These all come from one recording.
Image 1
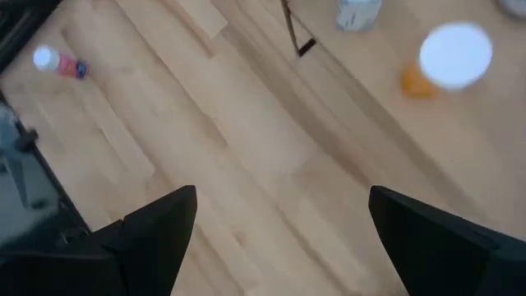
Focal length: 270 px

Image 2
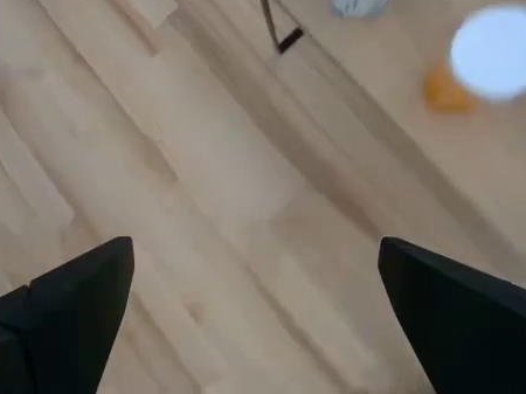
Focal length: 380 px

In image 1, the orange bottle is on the right.
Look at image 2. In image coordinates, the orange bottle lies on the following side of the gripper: right.
